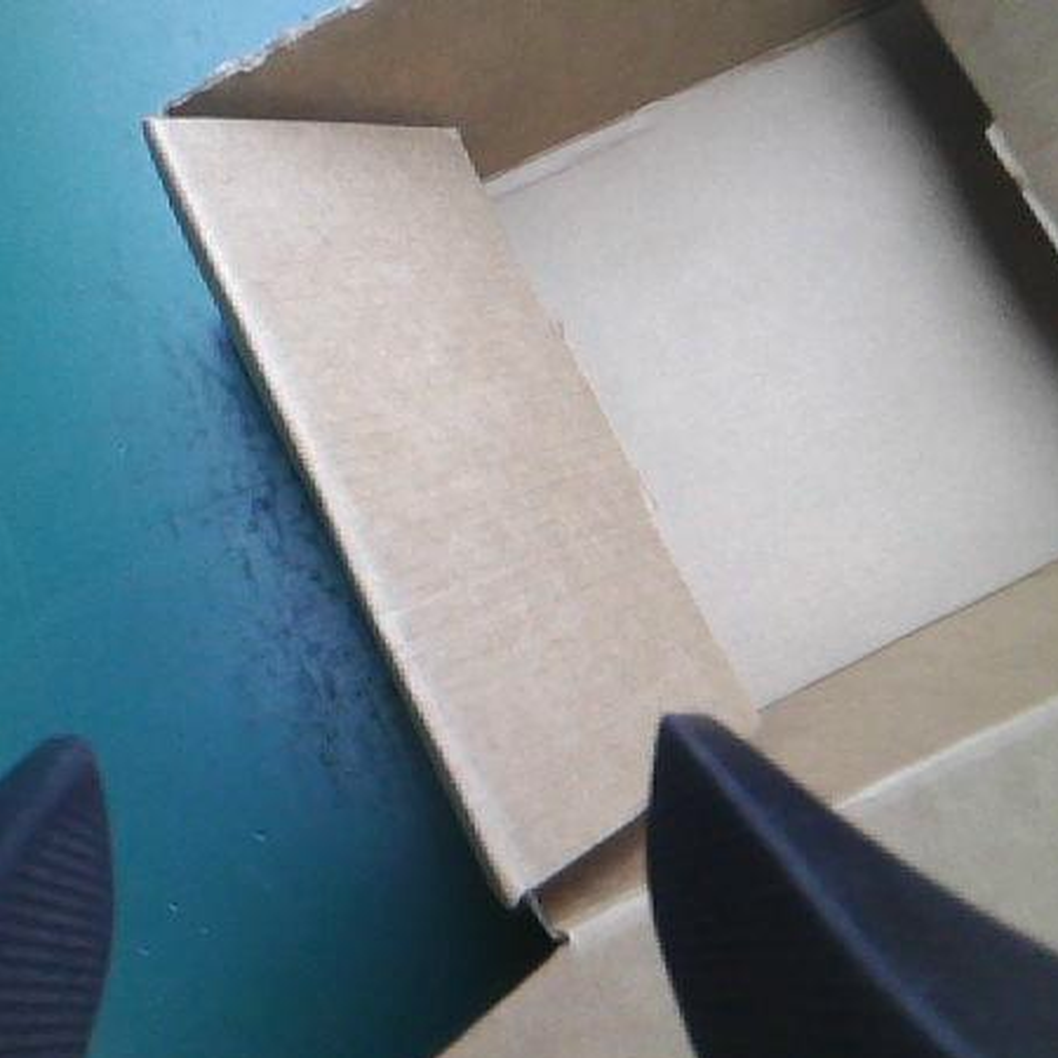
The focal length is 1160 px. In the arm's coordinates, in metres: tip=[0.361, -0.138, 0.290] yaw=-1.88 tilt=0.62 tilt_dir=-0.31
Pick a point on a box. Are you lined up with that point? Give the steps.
Box: at (680, 335)
Spot straight below the gripper: (378, 810)
Offset right in the picture ≈ 0.091 m
Offset up in the picture ≈ 0.131 m
Picture right, in the arm's axes = (cos(yaw), sin(yaw)) = (cos(-1.88), sin(-1.88)) = (-0.304, -0.953)
Picture up, in the arm's axes = (-sin(yaw), cos(yaw)) = (0.953, -0.304)
Move = offset right * picture right + offset up * picture up = 0.091 * (-0.304, -0.953) + 0.131 * (0.953, -0.304) = (0.097, -0.127) m
Target = tip + move = (0.361, -0.138) + (0.097, -0.127) = (0.458, -0.265) m
Length of the move = sqrt(0.097^2 + (-0.127)^2) = 0.160 m
Lined up (within 0.02 m)? 0.160 >= 0.02, so no
